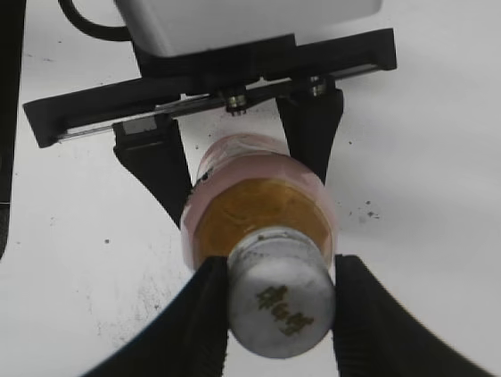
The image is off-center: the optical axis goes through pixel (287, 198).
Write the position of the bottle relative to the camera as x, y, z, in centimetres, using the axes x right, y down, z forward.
(-0.9, 0.4, 13.7)

